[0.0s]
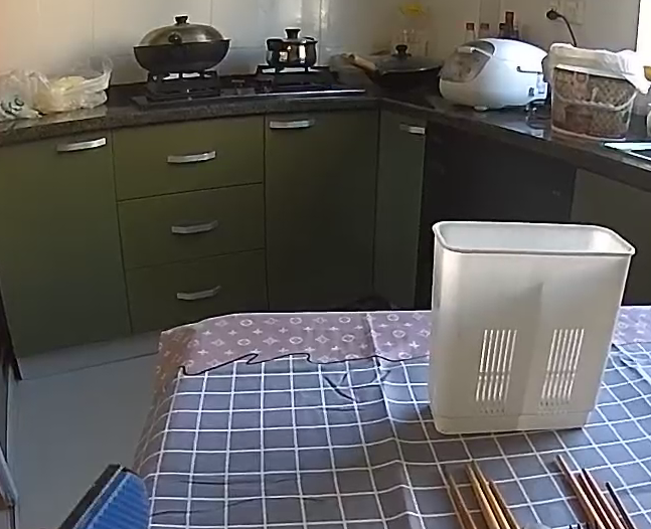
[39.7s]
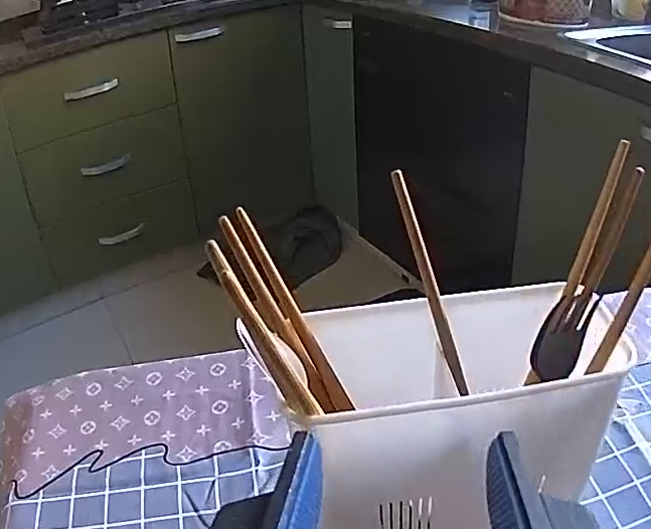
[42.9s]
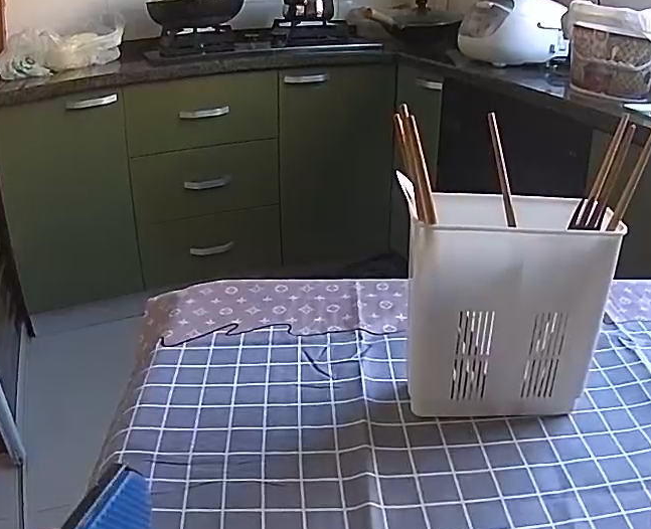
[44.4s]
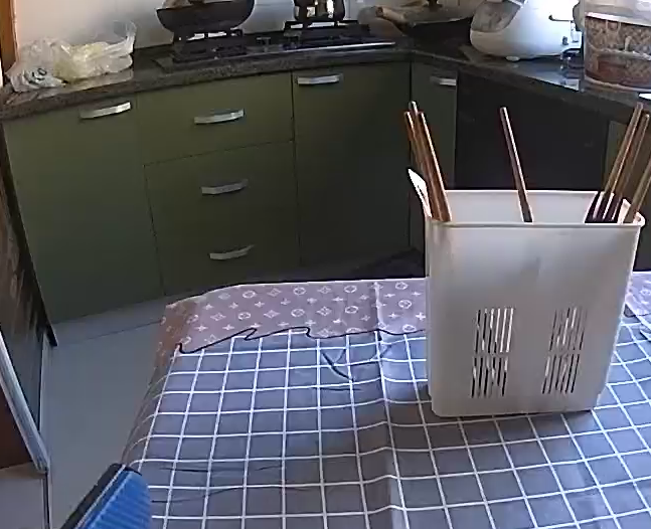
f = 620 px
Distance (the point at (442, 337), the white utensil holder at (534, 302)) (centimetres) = 7
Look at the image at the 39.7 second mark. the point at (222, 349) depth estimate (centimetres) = 163
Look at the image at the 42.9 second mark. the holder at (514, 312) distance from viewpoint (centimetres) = 41
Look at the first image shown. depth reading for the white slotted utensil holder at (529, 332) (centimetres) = 43
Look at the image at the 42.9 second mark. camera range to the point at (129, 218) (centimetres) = 185
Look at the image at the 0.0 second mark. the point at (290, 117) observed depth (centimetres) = 191
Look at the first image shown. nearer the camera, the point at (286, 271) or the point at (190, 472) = point at (190, 472)
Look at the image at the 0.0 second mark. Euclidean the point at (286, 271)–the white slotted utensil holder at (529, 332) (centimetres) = 170
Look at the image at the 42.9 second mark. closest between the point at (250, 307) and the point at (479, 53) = point at (250, 307)
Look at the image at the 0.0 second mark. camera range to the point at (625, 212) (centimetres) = 115
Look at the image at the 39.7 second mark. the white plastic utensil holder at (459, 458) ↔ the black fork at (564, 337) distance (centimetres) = 8
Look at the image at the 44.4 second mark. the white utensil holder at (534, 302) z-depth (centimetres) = 39
